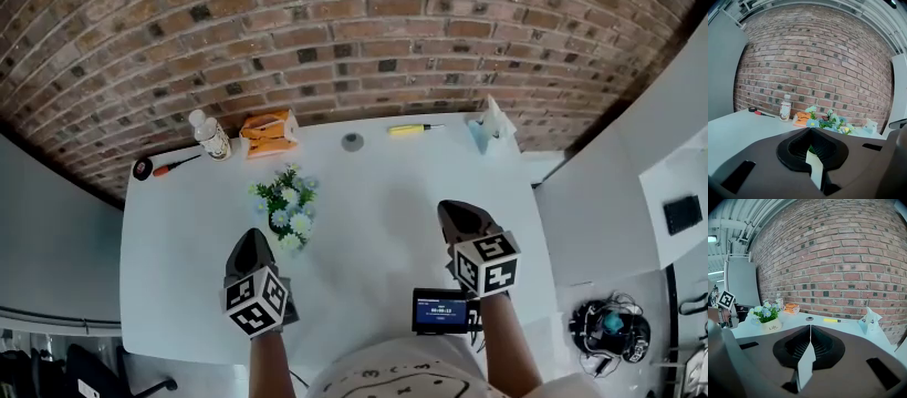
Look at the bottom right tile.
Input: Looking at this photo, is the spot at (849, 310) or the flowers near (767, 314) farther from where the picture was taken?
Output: The spot at (849, 310) is the farther one.
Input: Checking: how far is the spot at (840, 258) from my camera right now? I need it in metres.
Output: About 0.305 m.
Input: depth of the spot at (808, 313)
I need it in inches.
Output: 20.8 in or so.
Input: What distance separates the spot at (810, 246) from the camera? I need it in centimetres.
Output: Approximately 37.0 cm.
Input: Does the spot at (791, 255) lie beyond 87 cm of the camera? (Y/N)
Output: N
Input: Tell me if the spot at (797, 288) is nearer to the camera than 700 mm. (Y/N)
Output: Y
